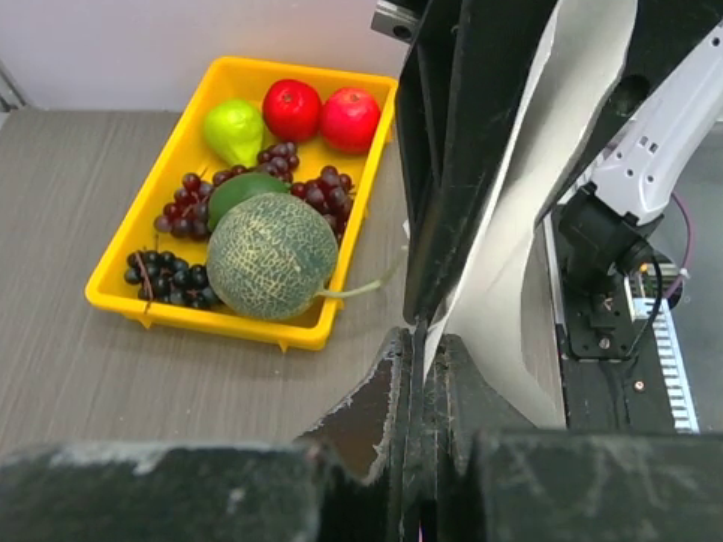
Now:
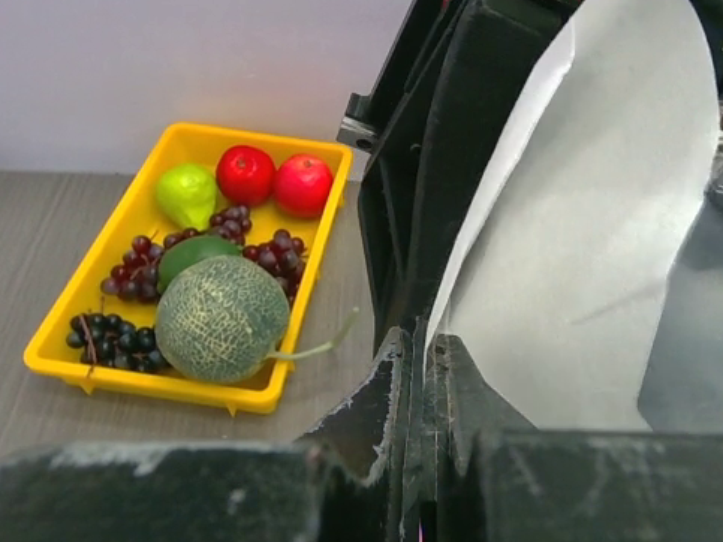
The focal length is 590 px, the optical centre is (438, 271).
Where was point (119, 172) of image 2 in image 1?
[167, 110]
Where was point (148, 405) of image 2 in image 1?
[204, 339]
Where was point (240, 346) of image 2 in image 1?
[289, 284]
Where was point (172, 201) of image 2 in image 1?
[220, 138]
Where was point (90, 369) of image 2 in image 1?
[147, 305]
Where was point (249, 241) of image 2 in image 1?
[296, 178]
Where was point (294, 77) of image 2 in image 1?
[338, 5]
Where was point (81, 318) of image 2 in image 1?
[137, 255]
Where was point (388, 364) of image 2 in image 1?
on the gripper
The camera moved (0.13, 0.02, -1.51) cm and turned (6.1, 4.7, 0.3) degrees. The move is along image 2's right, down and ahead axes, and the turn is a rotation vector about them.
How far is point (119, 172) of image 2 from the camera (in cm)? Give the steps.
Same point in image 1: (167, 110)
Lens distortion: small
Corrected for the turn = (167, 110) rotated by (-6.1, -4.7, -0.3) degrees = (112, 172)
Parallax in x = 112 - 119 = -7 px, too small to triangulate
Depth by eye ~ 79.8 cm
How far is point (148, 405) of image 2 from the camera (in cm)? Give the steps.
Same point in image 1: (204, 339)
Lens distortion: small
Corrected for the turn = (204, 339) rotated by (-6.1, -4.7, -0.3) degrees = (141, 409)
Parallax in x = 141 - 148 = -7 px, too small to triangulate
Depth by eye ~ 59.6 cm
